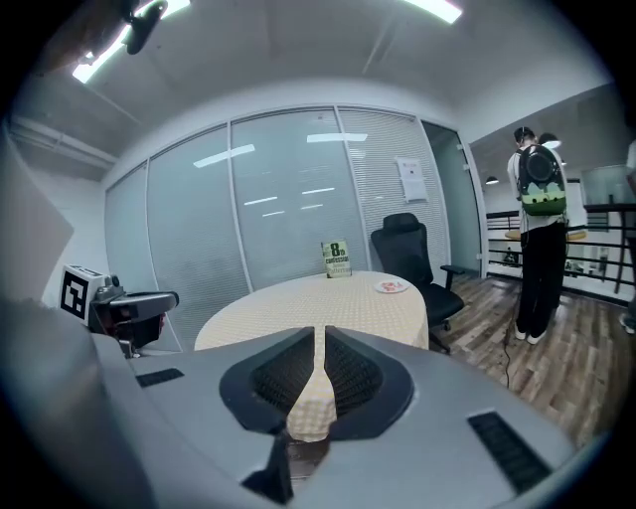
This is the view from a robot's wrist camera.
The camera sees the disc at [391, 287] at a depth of 2 feet.
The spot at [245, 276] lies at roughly 4 feet from the camera.
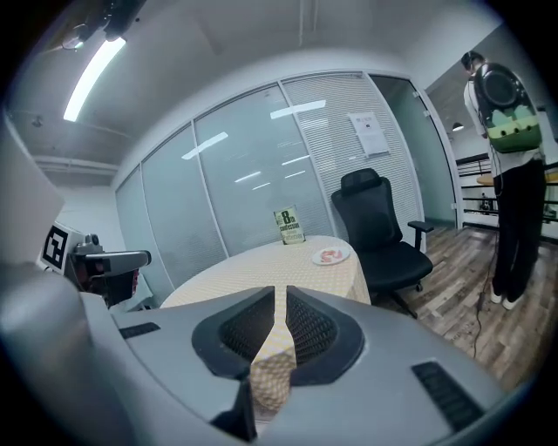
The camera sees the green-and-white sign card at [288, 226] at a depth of 3 feet.
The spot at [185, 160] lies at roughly 4 feet from the camera.
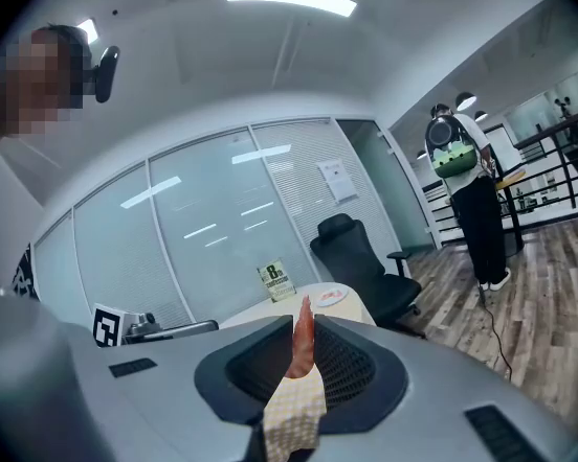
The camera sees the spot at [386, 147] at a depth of 7 feet.
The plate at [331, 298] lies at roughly 2 feet from the camera.
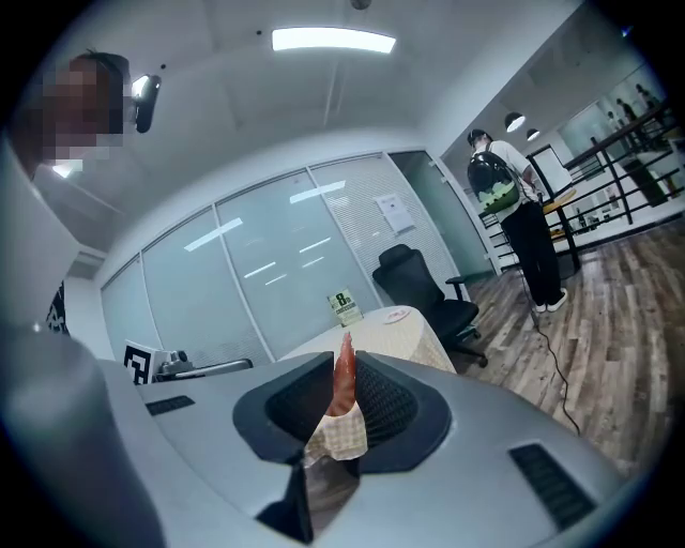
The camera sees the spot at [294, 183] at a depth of 5 feet.
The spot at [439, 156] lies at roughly 7 feet from the camera.
